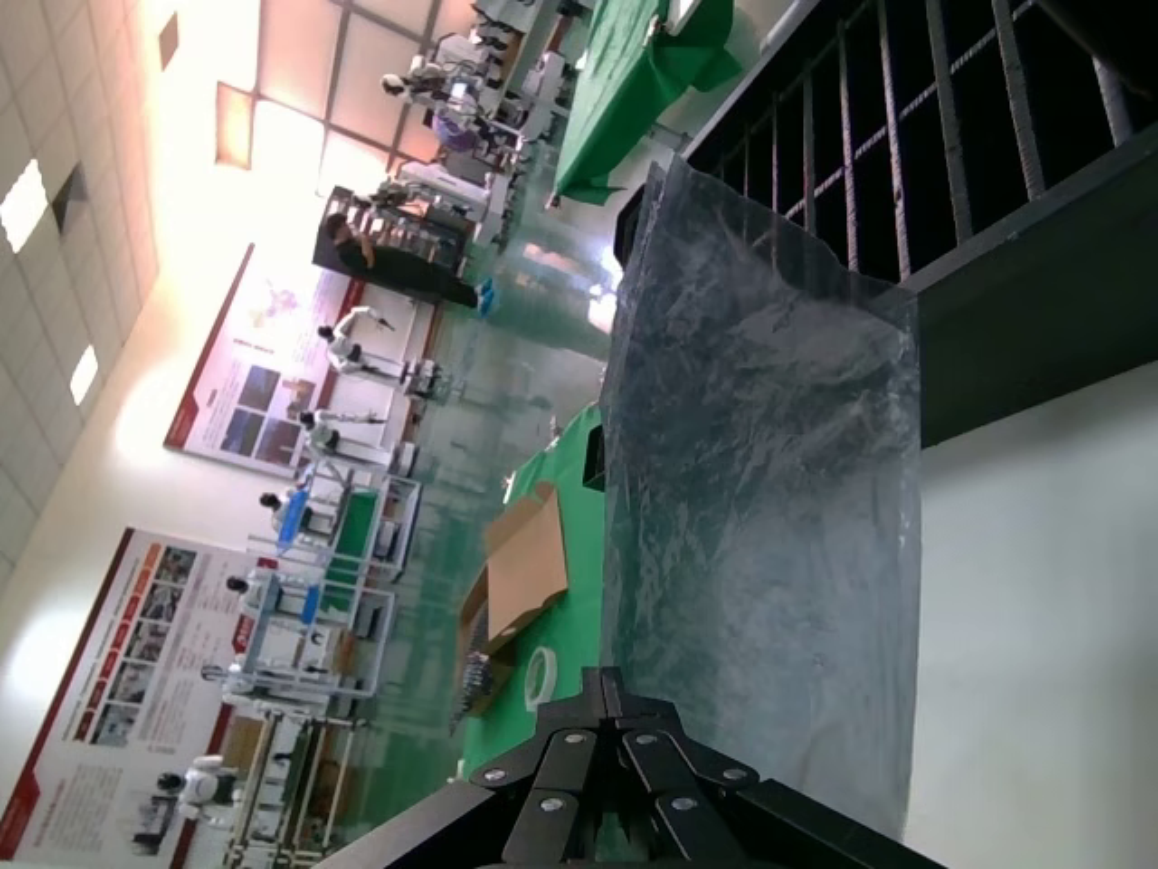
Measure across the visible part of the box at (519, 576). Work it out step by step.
Actual size: about 43.1 cm
Edge pixels: (476, 714), (549, 485)
Apparent size = sqrt((549 - 476)^2 + (714 - 485)^2) = 240 px
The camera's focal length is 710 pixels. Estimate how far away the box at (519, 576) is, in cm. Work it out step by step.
Distance = focal length * actual size / apparent size = 710 * 43.1 / 240 = 127.5 cm
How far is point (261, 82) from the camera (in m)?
8.04
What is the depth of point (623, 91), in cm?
167.4
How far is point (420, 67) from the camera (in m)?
5.69
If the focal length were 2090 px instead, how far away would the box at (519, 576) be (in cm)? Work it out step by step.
Distance = focal length * actual size / apparent size = 2090 * 43.1 / 240 = 375.3 cm
